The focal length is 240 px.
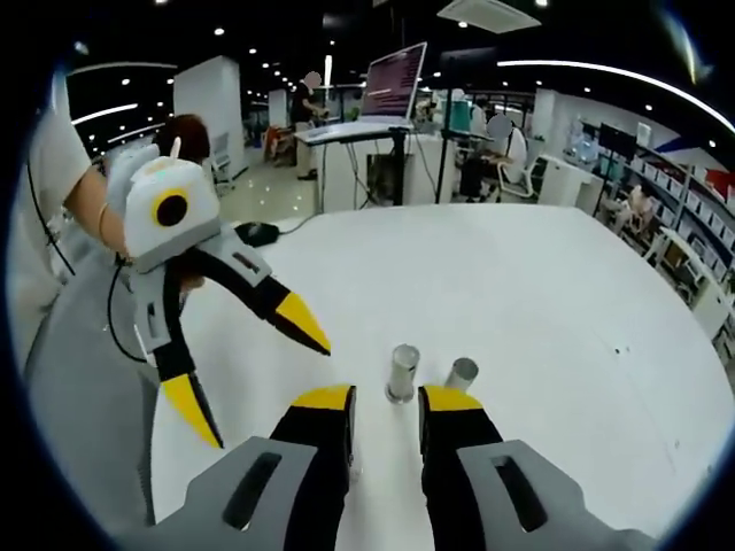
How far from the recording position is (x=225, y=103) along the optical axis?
2.503 m

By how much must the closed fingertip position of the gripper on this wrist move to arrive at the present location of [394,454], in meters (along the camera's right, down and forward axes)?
(0.007, 0.077, 0.032)

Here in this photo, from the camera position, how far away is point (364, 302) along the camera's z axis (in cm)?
29.4

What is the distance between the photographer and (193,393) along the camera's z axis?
0.092 metres

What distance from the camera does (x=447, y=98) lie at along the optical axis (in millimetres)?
1346

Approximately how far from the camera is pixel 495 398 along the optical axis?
192 millimetres

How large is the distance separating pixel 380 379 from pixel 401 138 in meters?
0.719

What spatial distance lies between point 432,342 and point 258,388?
0.601 ft

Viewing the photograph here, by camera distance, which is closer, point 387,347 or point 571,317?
point 387,347

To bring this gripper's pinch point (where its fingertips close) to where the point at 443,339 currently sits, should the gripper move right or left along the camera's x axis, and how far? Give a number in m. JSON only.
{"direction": "right", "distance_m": 0.065}

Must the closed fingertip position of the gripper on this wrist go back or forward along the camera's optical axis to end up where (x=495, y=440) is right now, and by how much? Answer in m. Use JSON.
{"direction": "back", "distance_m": 0.074}

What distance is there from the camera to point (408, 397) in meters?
0.193

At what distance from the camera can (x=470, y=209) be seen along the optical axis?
54.5cm

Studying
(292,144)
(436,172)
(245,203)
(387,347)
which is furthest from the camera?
(292,144)

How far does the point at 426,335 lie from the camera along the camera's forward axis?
25.5 centimetres

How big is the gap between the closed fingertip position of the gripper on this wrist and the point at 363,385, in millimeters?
92

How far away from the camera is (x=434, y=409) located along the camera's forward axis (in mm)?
72

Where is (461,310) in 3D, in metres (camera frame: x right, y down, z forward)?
(0.099, 0.037, 0.285)

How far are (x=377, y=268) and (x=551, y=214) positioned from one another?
611mm

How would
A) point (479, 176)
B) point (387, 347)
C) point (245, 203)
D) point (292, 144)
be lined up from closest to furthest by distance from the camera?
point (387, 347) < point (479, 176) < point (245, 203) < point (292, 144)

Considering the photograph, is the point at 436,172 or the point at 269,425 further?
the point at 436,172

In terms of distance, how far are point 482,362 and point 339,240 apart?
0.972 ft

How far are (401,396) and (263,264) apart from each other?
0.154 meters

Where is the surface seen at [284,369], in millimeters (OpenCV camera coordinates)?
(-95, 88, 217)

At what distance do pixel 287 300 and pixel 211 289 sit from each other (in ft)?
0.780

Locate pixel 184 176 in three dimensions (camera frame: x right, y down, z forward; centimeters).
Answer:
(-11.4, -6.1, 9.8)

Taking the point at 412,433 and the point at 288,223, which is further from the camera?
the point at 288,223
